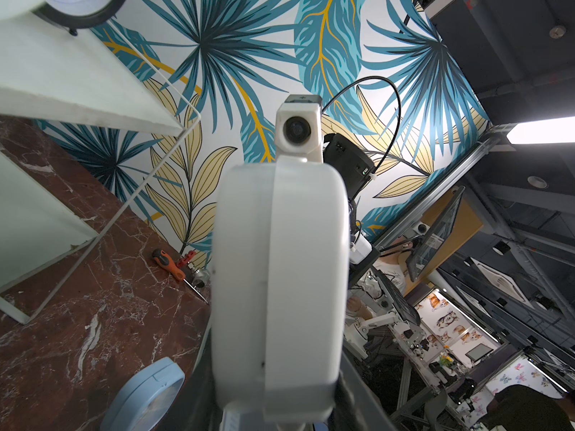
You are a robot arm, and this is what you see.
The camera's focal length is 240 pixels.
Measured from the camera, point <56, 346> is 31.9 cm away.
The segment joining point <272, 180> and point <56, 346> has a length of 44.4 cm.
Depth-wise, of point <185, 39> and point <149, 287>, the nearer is point <149, 287>.
